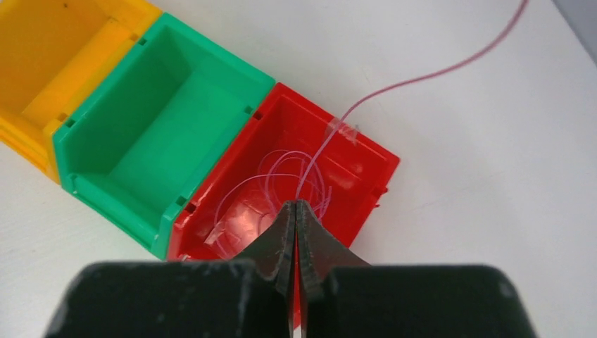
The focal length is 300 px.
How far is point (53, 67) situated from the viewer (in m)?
0.32

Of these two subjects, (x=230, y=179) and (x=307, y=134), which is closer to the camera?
(x=230, y=179)

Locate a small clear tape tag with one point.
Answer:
(343, 129)

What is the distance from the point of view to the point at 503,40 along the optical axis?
1.170ft

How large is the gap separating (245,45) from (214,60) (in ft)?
0.31

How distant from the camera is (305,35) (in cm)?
35.1

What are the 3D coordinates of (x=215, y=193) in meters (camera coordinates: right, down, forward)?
(-0.066, 0.017, 0.242)

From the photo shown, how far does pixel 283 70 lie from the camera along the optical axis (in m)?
0.34

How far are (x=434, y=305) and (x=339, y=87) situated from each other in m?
0.33

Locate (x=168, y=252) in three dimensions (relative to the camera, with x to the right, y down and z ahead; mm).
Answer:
(-107, 66, 248)

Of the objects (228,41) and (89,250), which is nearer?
(89,250)

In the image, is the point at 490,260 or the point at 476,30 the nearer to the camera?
the point at 490,260

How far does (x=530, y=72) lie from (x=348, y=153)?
25.7 centimetres

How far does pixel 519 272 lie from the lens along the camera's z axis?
300 millimetres

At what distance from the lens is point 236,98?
32.1cm

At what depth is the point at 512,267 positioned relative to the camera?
30.1cm

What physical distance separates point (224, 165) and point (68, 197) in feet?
0.63

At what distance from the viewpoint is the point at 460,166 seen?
12.66 inches
